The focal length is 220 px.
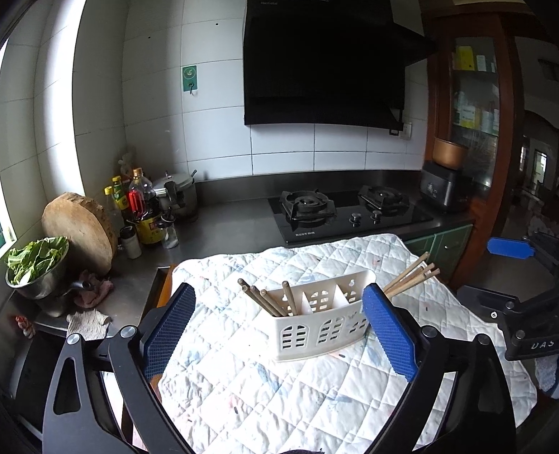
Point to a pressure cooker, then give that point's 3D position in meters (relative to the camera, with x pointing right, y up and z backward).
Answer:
(176, 193), at (-0.408, 0.131, -0.809)

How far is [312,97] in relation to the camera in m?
0.90

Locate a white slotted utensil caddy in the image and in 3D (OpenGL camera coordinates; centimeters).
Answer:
(320,319), at (6.0, -13.7, -30.4)

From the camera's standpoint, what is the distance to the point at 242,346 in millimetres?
387

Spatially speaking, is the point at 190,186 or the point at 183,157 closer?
the point at 190,186

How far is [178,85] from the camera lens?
0.82 meters

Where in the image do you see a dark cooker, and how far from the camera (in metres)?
[445, 190], 0.899 metres

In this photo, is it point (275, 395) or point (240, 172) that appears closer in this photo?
point (275, 395)

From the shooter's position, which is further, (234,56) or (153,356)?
(234,56)

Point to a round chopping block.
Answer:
(80,233)

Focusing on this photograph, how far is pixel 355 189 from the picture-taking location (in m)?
1.24

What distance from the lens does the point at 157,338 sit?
7.2 cm

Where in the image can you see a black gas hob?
[349, 211]

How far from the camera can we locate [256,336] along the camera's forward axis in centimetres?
41.0

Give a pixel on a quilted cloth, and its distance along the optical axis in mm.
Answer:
(277, 394), 295 mm

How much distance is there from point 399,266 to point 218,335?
0.52m

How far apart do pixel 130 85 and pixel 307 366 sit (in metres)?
1.30

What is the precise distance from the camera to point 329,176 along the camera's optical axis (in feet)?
3.84

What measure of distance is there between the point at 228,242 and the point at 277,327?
20.16 inches

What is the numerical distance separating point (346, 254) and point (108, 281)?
0.75m

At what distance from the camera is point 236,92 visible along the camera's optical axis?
898 mm

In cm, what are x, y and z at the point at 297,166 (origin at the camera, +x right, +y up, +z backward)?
(9.5, 31.7, -113.9)

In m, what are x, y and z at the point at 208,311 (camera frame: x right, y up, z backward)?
(-0.165, -0.195, -0.467)
